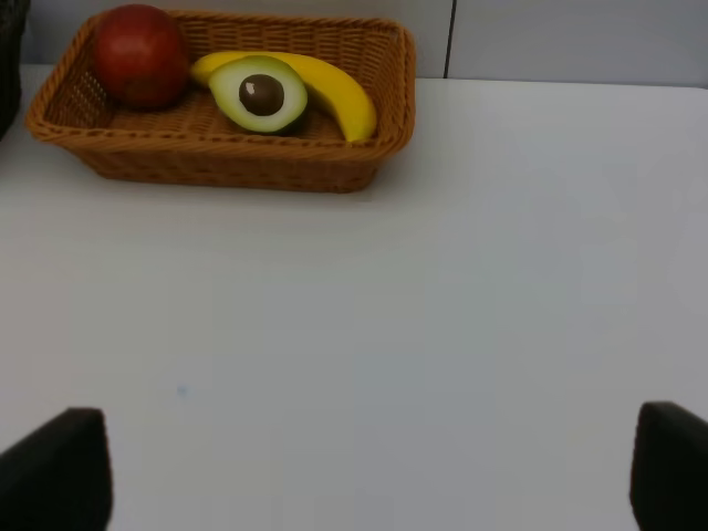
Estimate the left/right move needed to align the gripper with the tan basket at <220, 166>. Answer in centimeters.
10.5 cm to the left.
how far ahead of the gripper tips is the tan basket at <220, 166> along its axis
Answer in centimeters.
41.3 cm.
